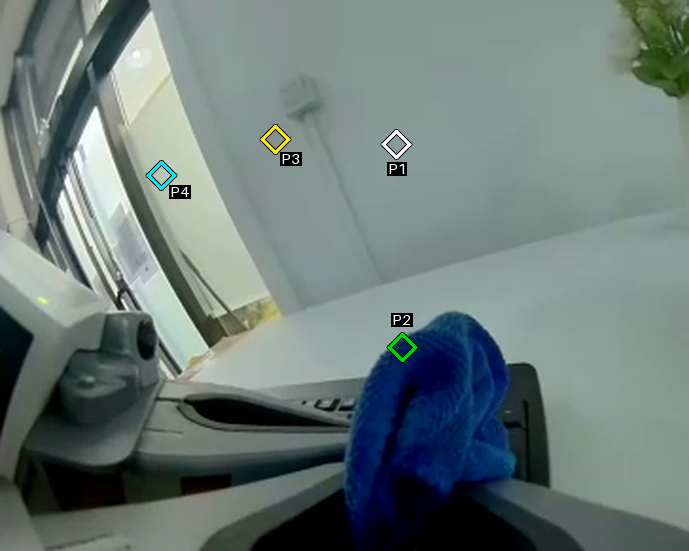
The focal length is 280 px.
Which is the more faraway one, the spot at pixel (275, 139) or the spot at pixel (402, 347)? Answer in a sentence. Of the spot at pixel (275, 139) and the spot at pixel (402, 347), the one sitting further away is the spot at pixel (275, 139).
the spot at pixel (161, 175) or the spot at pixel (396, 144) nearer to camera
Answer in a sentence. Comparing the spot at pixel (161, 175) with the spot at pixel (396, 144), the nearer to the camera is the spot at pixel (396, 144).
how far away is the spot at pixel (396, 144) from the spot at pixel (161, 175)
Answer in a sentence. The spot at pixel (161, 175) and the spot at pixel (396, 144) sit about 1365 millimeters from each other.
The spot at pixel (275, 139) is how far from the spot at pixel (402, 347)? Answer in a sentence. The segment joining the spot at pixel (402, 347) and the spot at pixel (275, 139) has a length of 806 millimeters.
